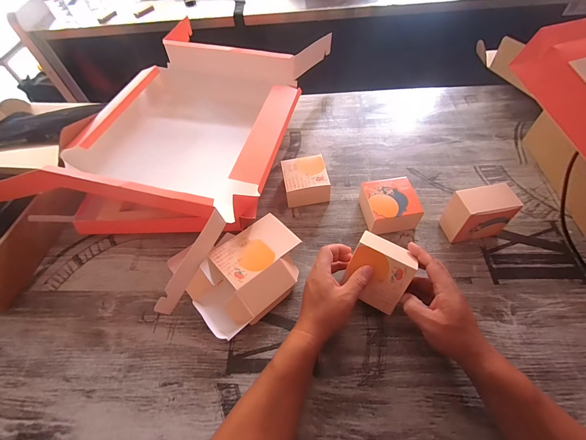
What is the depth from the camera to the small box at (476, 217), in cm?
49.3
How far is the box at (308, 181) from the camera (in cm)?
58.8
